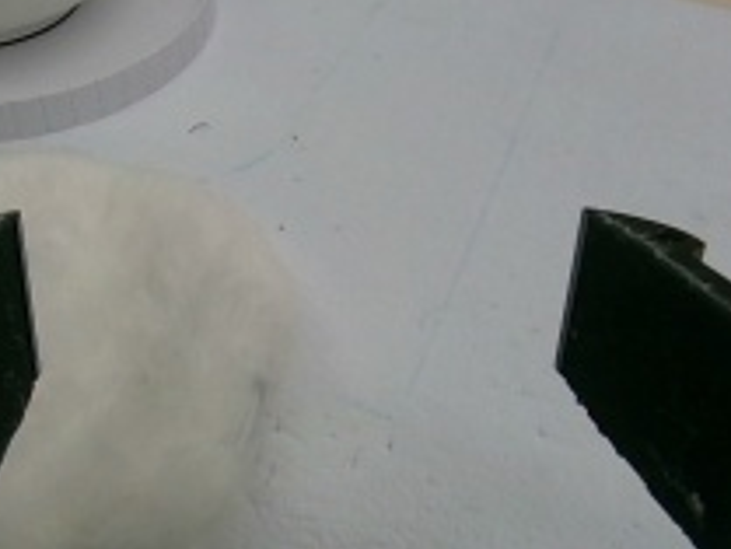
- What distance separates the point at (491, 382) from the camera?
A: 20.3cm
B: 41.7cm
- A
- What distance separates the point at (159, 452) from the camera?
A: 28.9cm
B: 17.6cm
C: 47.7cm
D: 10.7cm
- B
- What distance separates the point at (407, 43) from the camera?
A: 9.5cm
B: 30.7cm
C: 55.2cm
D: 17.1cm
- B
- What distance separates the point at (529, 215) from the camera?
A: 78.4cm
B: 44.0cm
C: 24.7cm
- C
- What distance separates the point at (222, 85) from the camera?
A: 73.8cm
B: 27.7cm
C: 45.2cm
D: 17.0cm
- B
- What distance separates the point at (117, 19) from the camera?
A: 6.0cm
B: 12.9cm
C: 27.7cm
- C
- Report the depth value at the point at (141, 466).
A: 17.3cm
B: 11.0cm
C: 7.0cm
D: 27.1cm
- A
